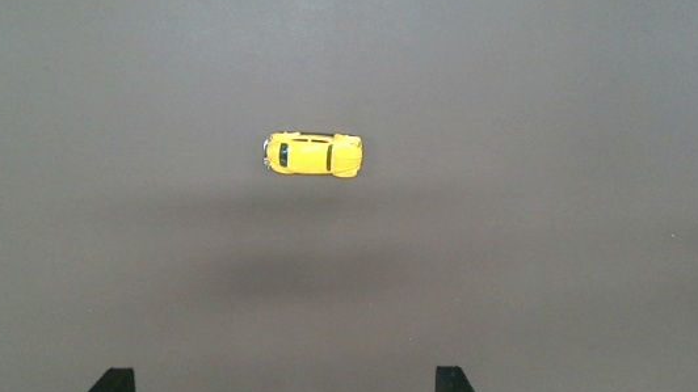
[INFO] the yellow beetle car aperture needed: 1.8 inches
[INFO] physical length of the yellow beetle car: 4.2 inches
